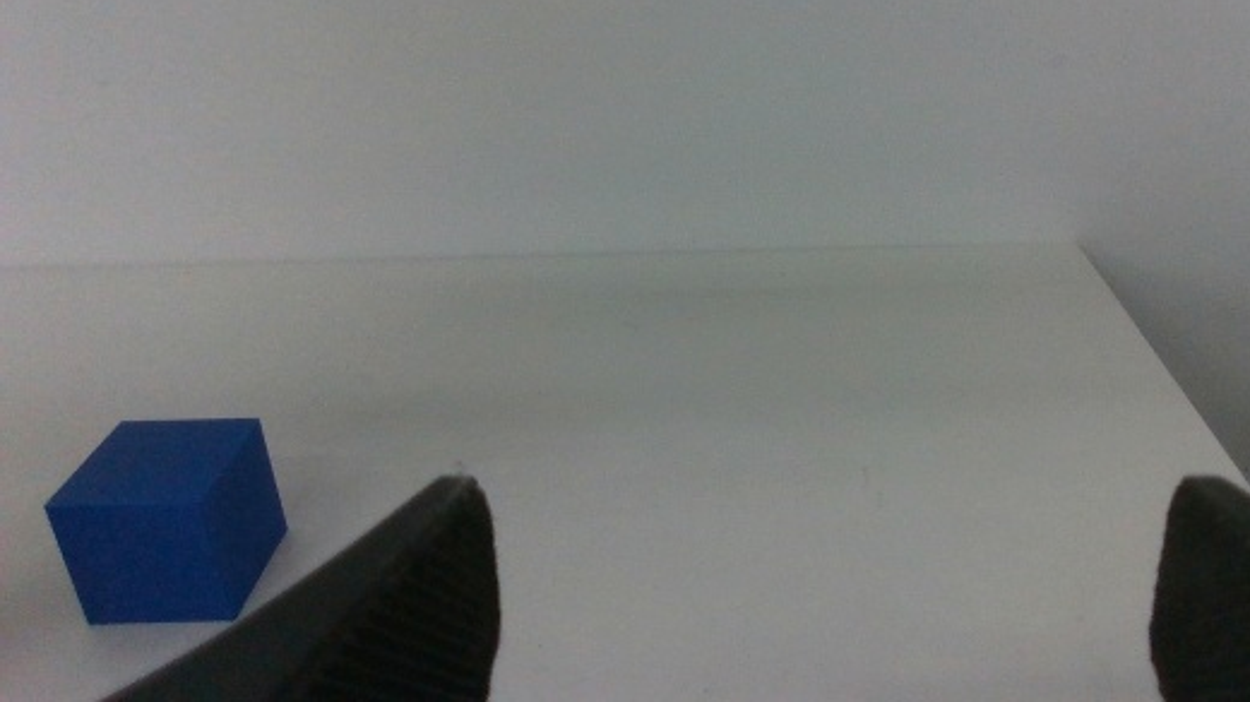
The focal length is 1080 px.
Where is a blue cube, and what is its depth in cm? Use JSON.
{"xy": [167, 518], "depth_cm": 35.3}
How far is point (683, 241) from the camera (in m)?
0.669
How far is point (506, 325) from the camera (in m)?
0.581
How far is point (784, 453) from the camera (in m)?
0.469
